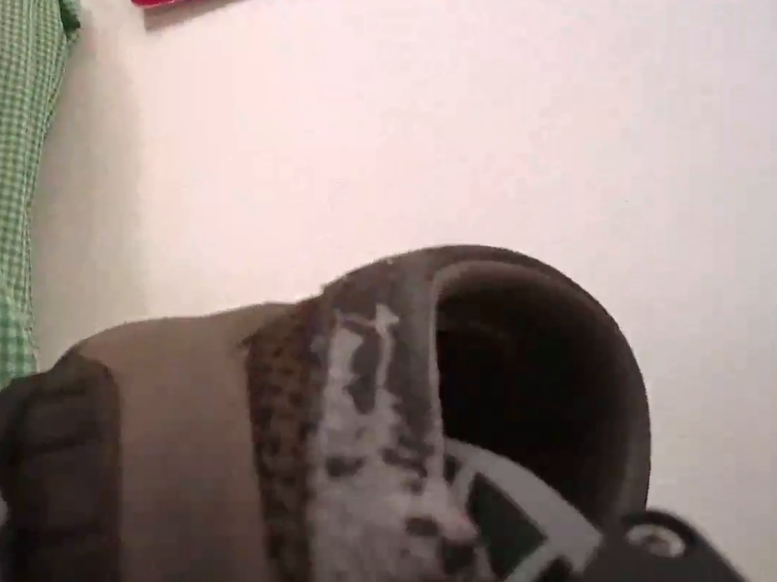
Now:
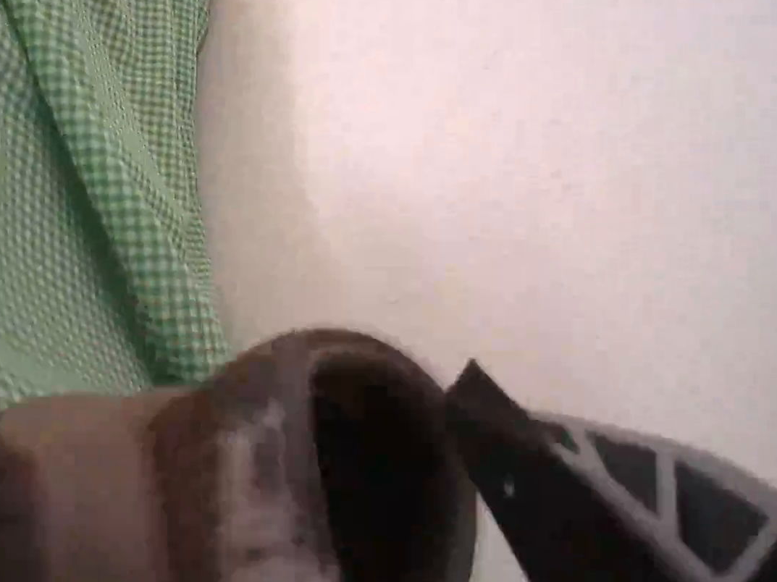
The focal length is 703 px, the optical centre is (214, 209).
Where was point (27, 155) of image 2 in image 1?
out of view
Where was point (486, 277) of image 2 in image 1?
hidden
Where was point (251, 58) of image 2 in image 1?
[97, 159]
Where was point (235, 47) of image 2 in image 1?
[81, 145]
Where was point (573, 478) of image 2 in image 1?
on the gripper
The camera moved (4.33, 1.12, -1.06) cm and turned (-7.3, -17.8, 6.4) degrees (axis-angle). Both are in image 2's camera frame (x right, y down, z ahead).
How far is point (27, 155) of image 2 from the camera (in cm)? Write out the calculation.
Same point in image 1: out of view, so can't triangulate
Estimated depth ~ 29.7 cm
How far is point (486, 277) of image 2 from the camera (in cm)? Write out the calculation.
Same point in image 1: hidden, so can't triangulate
Estimated depth ~ 39.8 cm
